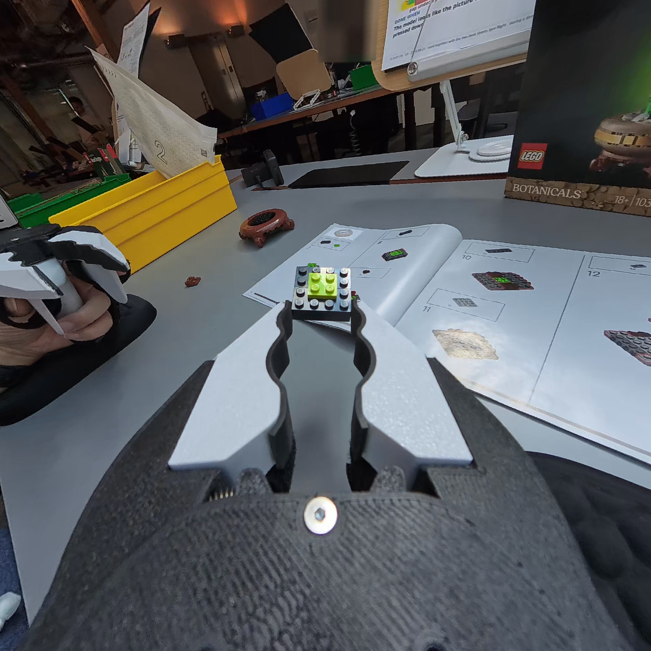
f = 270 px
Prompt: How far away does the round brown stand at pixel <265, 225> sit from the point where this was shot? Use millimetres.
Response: Seen from the camera, the round brown stand at pixel <265, 225> lies at a depth of 409 mm.

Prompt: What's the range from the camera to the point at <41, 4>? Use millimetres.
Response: The point at <41, 4> has a depth from the camera of 4096 mm.

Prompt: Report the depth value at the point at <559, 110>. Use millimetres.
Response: The z-distance from the camera to the point at <559, 110> is 252 mm.

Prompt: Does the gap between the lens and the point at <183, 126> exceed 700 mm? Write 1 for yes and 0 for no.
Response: 0

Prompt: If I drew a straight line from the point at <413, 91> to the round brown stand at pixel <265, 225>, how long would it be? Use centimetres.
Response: Between the point at <413, 91> and the round brown stand at pixel <265, 225>, the distance is 188.3 cm.

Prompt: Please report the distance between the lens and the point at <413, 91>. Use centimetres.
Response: The depth of the point at <413, 91> is 165.5 cm.

